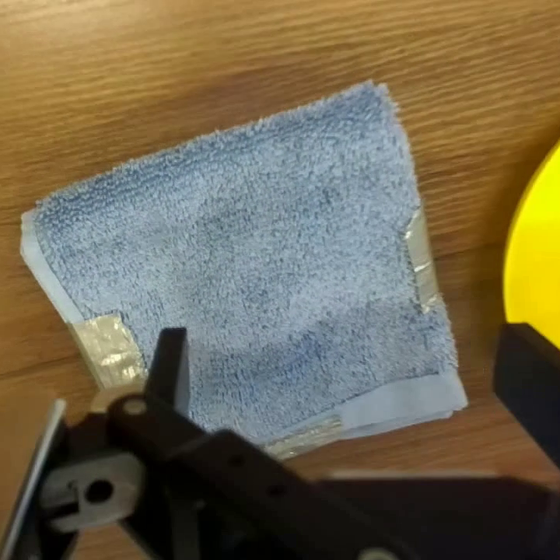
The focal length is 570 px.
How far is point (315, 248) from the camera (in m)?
0.260
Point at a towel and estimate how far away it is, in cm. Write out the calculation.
Pixel: (231, 239)
Endpoints: (195, 138), (292, 434)
Size in the image = √((292 − 195)² + (434 − 138)²) = 311 px
Real size ≈ 15.3 cm
Distance = focal length × real size / size in the image = 570 × 15.3 / 311 = 28.0 cm
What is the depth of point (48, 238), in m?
0.244
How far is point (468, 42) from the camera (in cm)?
24.0
